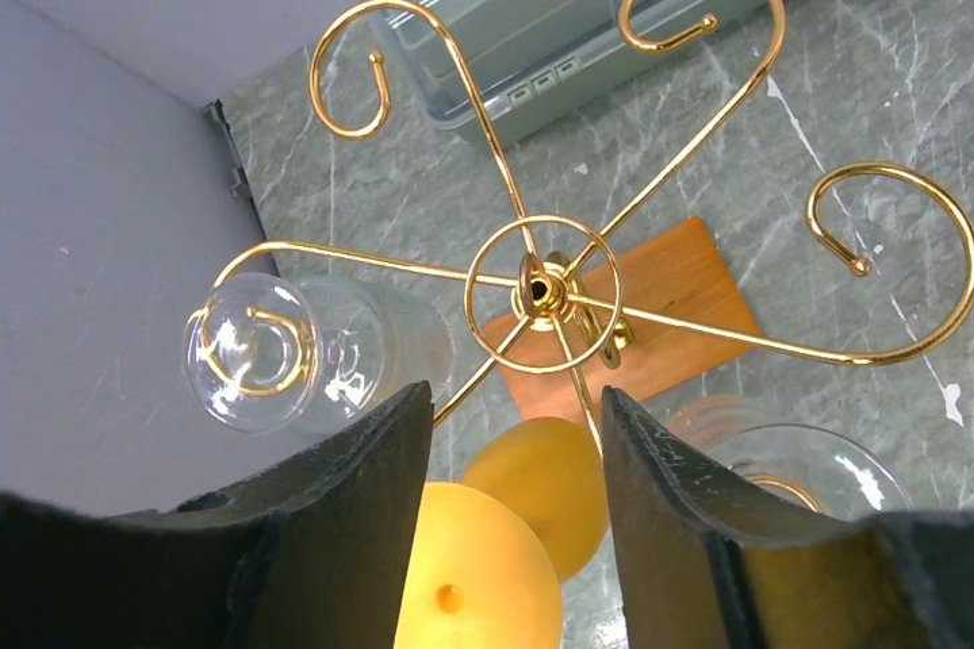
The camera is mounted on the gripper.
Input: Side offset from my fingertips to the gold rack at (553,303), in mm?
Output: Should be 11 mm to the right.
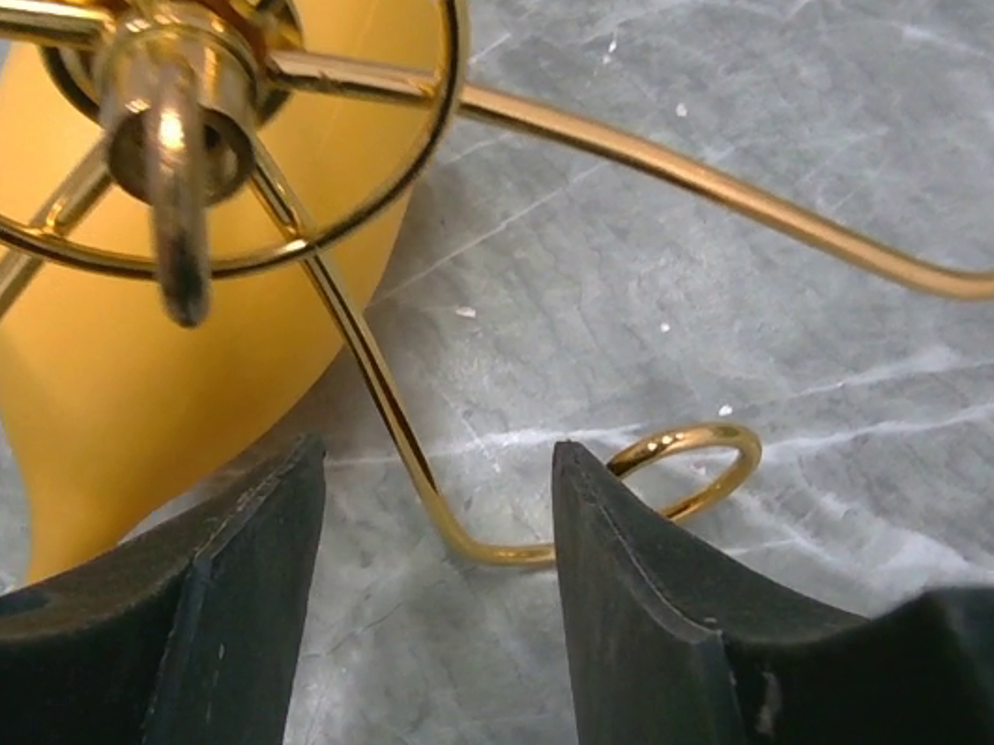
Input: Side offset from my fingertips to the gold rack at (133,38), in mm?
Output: Should be 23 mm to the left.
